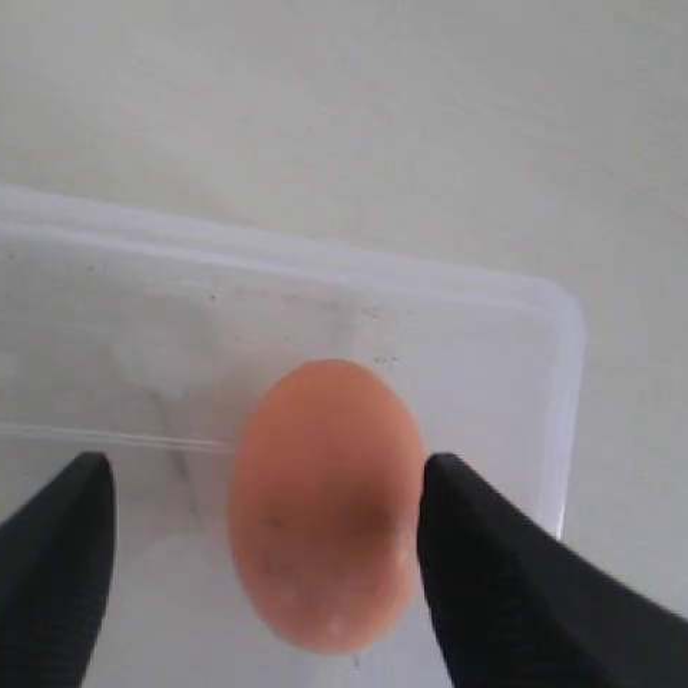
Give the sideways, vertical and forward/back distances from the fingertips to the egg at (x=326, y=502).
0.9 cm to the right, then 0.6 cm down, then 0.8 cm forward.
